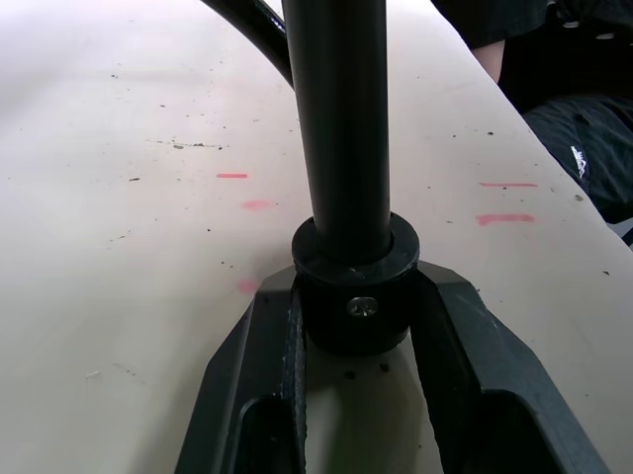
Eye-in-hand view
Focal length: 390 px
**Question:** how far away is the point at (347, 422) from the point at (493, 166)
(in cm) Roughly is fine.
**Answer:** ~12 cm

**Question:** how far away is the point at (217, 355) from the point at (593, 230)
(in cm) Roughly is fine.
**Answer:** ~13 cm

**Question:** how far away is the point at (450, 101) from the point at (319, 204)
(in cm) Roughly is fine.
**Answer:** ~15 cm

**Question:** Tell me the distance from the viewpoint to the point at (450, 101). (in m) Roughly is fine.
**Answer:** The point at (450, 101) sits about 0.20 m away.

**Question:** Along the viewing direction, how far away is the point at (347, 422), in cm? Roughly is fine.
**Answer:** Close to 9 cm.

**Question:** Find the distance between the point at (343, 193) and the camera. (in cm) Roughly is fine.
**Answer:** The depth is 7 cm.

